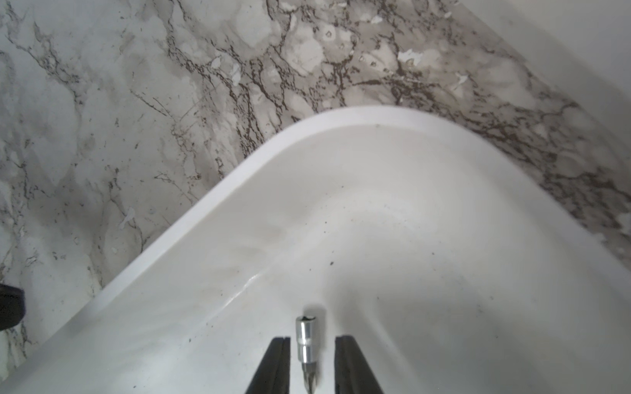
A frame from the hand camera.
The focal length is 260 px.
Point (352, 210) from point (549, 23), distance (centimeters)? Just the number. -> 11.4
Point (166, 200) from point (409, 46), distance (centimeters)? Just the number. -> 16.4
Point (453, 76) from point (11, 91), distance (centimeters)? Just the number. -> 32.5
